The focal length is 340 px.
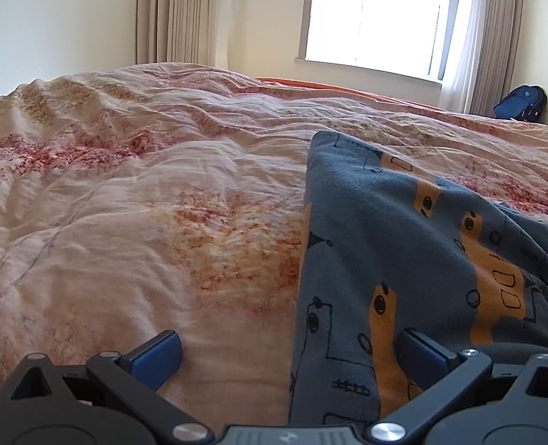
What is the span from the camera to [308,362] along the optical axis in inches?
4.90

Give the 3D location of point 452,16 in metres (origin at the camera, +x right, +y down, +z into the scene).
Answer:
(1.690, -2.070, 2.510)

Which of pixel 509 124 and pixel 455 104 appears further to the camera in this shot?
pixel 455 104

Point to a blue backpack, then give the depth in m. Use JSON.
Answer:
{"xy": [520, 104], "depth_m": 1.905}

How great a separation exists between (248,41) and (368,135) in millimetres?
2455

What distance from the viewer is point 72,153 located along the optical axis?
0.331m

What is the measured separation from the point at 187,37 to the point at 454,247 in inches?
106.76

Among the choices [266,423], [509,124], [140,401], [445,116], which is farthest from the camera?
[509,124]

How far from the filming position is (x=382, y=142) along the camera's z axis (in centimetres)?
42.5

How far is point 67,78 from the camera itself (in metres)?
0.518

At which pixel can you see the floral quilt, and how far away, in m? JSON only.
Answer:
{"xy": [127, 233], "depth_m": 0.195}

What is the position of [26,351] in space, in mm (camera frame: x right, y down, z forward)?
(-125, 60, 126)

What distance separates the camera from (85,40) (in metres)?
1.672

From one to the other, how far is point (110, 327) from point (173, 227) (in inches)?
3.12

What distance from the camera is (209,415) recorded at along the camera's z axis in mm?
120

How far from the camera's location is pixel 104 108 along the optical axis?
1.333 ft

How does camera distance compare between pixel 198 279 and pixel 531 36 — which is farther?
pixel 531 36

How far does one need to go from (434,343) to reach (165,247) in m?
0.150

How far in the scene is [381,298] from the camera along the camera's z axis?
14.8 centimetres
